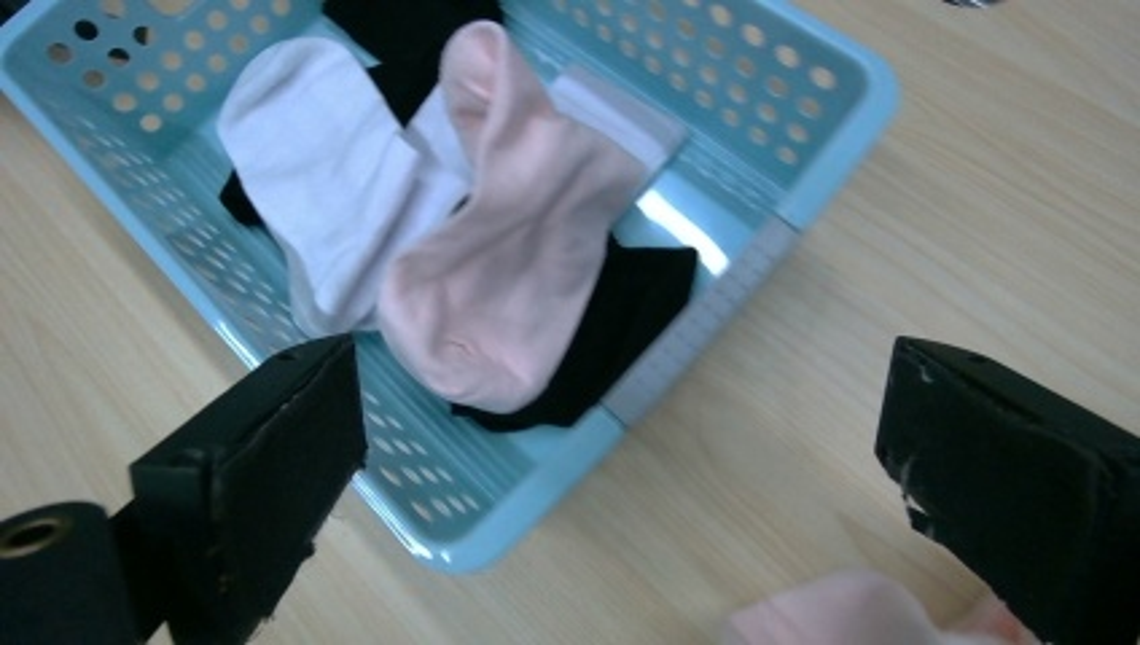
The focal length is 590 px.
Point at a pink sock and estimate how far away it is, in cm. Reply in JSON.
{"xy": [517, 253], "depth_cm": 22.1}
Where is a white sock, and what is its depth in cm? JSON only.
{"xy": [329, 173], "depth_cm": 27.4}
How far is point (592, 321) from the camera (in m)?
0.25
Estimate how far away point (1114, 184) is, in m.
0.25
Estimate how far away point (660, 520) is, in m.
0.23
